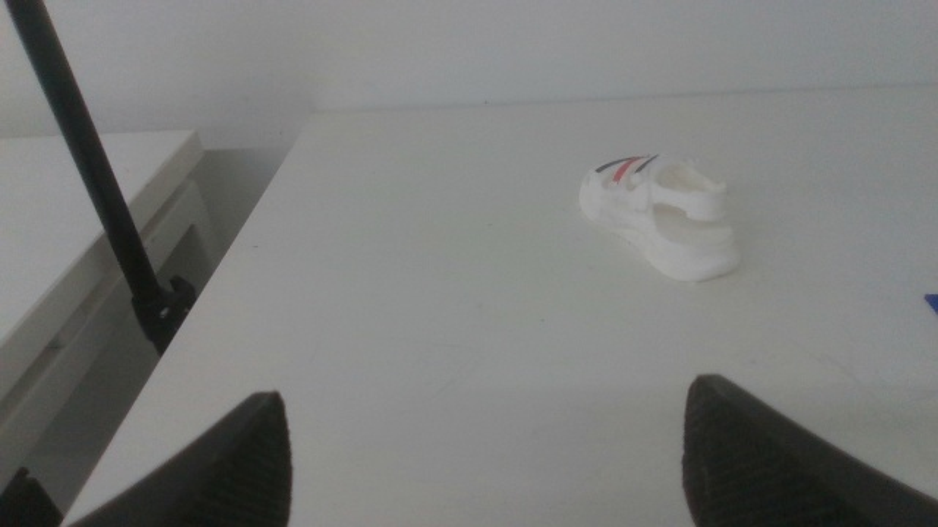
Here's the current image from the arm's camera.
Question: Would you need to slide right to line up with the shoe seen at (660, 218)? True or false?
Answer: true

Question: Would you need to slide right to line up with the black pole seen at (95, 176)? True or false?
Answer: false

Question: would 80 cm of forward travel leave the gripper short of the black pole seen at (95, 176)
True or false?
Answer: false

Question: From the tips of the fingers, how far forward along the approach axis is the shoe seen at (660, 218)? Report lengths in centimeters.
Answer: The forward distance from the fingertips along the tool axis to the shoe seen at (660, 218) is 29.3 cm.

